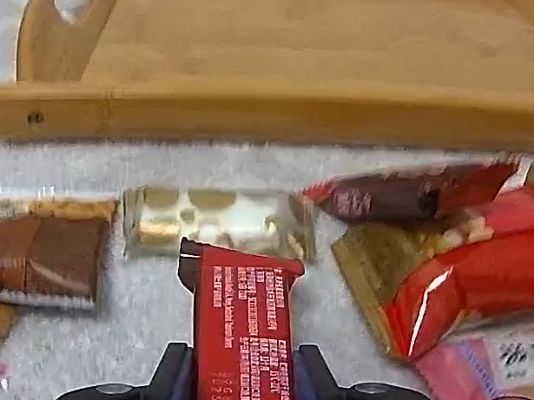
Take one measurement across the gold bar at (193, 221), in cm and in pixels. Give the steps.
Physical size ≈ 6.9 cm
Opposite edges: (121, 220), (311, 225)
Size in the image = sqrt((311 - 121)^2 + (225 - 220)^2) = 190 px
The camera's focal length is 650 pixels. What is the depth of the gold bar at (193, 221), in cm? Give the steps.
Depth = focal length * physical size / size in the image = 650 * 6.9 / 190 = 23.6 cm
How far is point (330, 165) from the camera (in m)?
0.28
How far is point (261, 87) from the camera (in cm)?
27.0
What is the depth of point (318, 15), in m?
0.40
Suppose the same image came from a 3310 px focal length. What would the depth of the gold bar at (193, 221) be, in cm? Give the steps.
Depth = focal length * physical size / size in the image = 3310 * 6.9 / 190 = 120.2 cm
